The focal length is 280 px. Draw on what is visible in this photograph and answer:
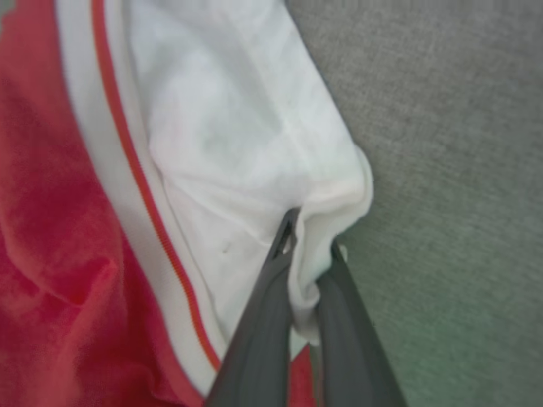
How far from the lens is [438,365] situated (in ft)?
0.282

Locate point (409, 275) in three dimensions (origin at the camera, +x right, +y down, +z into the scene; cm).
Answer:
(4.4, 2.3, 8.5)

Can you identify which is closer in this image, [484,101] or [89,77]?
[484,101]

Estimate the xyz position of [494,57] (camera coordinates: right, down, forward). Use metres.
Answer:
(0.066, -0.044, 0.073)

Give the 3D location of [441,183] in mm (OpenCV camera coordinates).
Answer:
(52, -6, 80)

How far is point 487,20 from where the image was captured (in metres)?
0.073

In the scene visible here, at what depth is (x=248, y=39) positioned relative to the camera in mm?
91

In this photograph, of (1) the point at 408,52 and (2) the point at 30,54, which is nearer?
(1) the point at 408,52

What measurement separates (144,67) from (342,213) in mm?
85

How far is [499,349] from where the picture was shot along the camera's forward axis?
0.080m

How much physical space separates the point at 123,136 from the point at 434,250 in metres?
0.115

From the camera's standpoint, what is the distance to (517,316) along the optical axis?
0.254 ft

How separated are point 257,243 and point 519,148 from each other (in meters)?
0.087

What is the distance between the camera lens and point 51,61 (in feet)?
0.352

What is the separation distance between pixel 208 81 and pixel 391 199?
7.1cm

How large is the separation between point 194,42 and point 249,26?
0.019m

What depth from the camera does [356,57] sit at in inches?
3.29

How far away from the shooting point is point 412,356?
88 mm

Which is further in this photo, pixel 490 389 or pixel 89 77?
pixel 89 77

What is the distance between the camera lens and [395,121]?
8.2 centimetres
